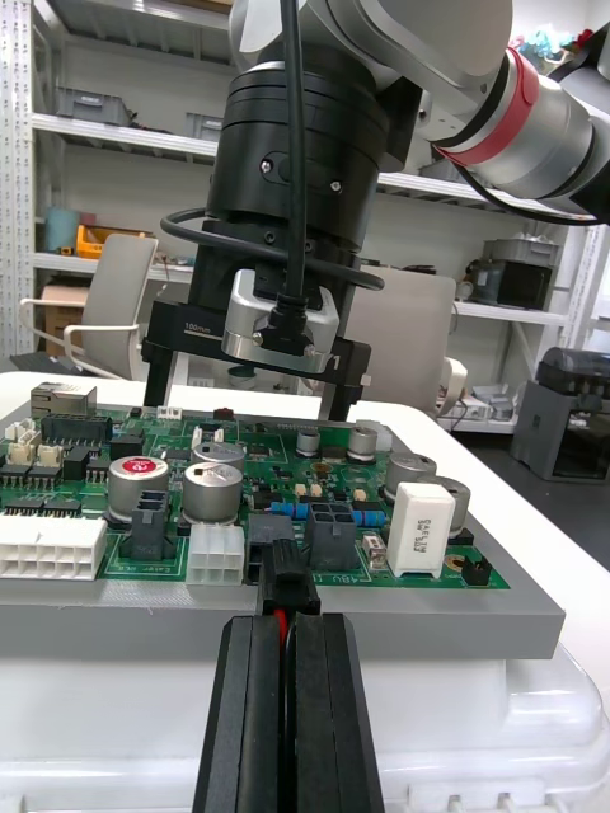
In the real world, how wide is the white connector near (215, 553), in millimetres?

Best guess: 14 millimetres.

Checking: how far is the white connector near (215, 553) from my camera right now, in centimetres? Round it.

13 centimetres from the camera.

